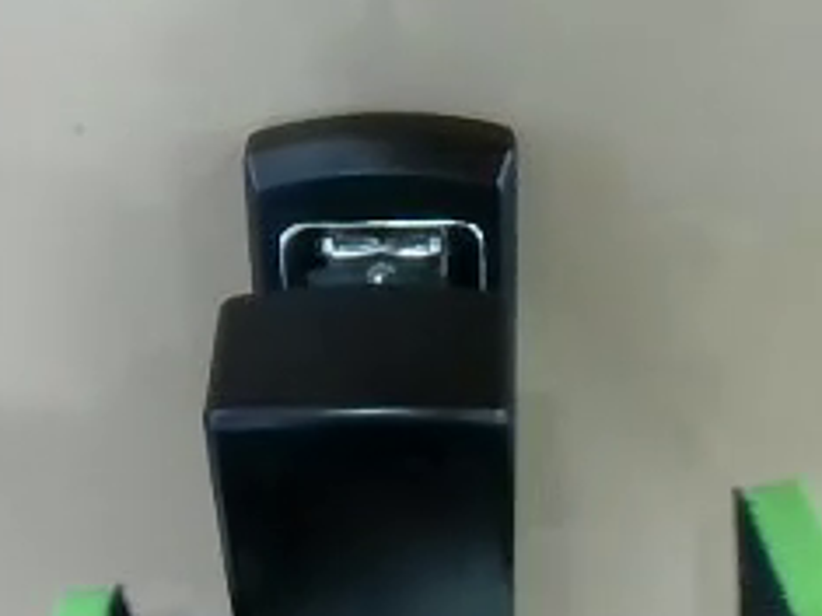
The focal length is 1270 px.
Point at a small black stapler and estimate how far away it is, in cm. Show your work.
Pixel: (372, 579)
Edges: (222, 542), (512, 542)
Size in the image = 512 − 222 = 290 px
Physical size ≈ 2.9 cm
Depth = focal length × physical size / size in the image = 1270 × 2.9 / 290 = 12.7 cm
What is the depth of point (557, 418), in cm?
16.3
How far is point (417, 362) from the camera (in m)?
0.121
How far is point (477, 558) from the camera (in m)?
0.123
